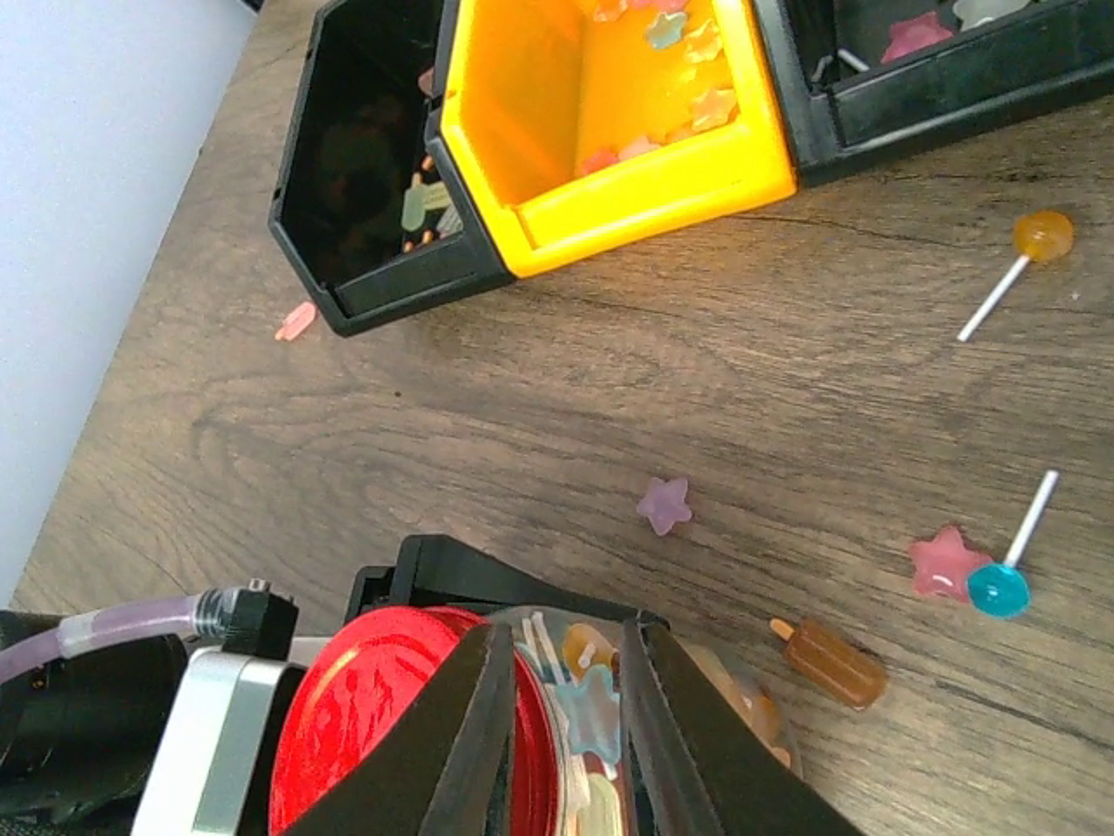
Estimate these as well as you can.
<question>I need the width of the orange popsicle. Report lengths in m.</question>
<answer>Approximately 0.016 metres</answer>
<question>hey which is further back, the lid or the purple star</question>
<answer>The purple star</answer>
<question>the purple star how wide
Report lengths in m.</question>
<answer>Approximately 0.019 metres</answer>
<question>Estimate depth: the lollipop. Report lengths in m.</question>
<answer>Approximately 0.194 metres</answer>
